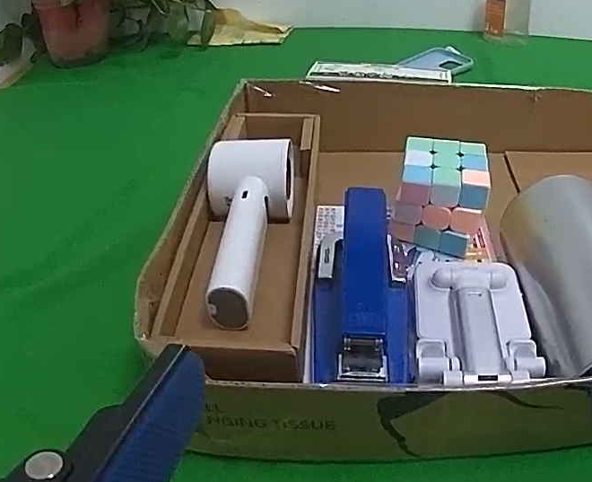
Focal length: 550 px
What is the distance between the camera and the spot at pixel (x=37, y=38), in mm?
963 mm
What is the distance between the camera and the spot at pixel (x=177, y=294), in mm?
327 mm
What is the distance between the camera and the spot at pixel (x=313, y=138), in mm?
460 mm
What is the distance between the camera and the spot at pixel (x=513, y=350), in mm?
287 mm
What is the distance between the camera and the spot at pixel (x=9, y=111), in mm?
776 mm
